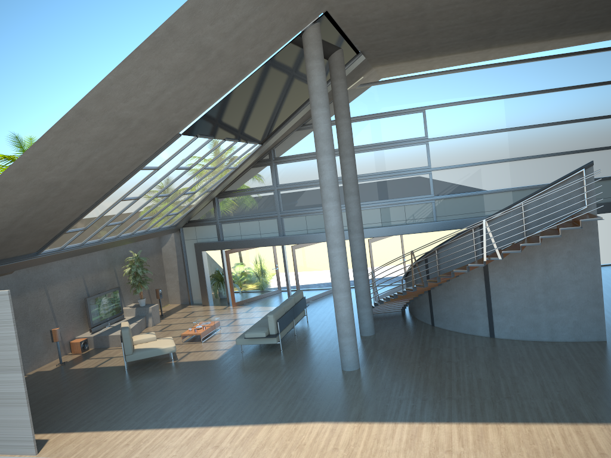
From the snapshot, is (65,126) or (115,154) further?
(115,154)

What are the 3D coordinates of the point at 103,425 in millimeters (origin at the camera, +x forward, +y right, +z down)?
(9550, -3645, 3548)

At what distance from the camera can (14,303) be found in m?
13.2

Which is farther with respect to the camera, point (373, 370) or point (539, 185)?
point (539, 185)

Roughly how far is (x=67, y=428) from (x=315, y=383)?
4.62m

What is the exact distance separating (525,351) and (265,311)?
852 centimetres

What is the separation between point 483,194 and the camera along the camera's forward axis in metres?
15.9

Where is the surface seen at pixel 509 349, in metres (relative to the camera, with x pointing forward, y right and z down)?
(10.89, 4.21, 2.48)

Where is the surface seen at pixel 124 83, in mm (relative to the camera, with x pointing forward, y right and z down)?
(7984, -2733, -2192)

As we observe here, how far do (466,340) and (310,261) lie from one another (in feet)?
22.9

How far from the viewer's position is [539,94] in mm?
15545

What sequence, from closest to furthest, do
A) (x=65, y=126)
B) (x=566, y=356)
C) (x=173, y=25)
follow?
(x=173, y=25), (x=65, y=126), (x=566, y=356)

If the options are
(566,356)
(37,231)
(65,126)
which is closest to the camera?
(65,126)

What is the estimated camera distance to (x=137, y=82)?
8194 mm

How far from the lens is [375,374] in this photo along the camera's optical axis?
10.4m

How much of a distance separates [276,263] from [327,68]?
8.46 m

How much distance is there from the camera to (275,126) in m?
15.1

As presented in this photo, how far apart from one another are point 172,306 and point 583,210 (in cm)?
1419

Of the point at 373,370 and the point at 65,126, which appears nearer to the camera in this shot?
the point at 65,126

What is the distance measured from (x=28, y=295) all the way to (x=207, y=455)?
8.16 meters

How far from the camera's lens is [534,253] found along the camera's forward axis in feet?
35.9

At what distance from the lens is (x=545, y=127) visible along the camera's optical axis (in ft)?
51.2

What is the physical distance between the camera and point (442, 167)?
16025mm
